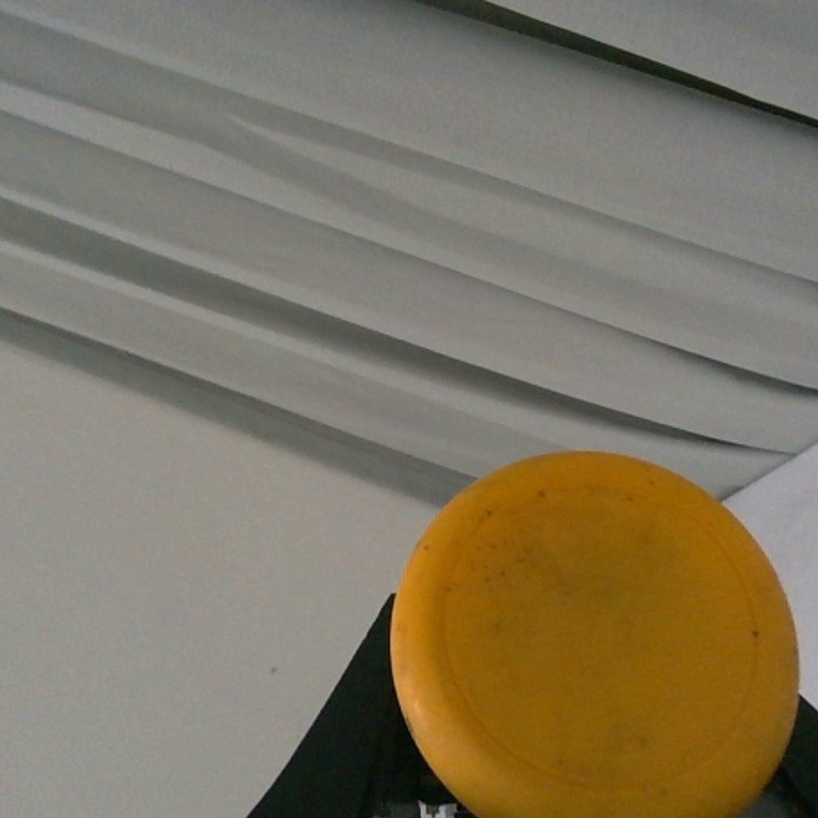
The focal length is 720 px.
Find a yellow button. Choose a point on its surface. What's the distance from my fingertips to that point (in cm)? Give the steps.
Where the fingertips would meet: pixel (506, 601), depth ~ 10.0 cm
Yellow button: pixel (595, 648), depth ~ 6.5 cm
Ahead = object depth - fingertip depth = 6.5 - 10.0 = -3.5 cm
Right of the fingertips ~ 0.5 cm
Down from the fingertips ~ -0.4 cm
Distance = sqrt(ahead**2 + right**2 + down**2) = sqrt((-3.5)**2 + 0.5**2 + (-0.4)**2) = 3.6 cm
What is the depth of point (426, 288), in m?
0.560
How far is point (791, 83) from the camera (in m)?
0.325
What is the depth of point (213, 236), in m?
0.573
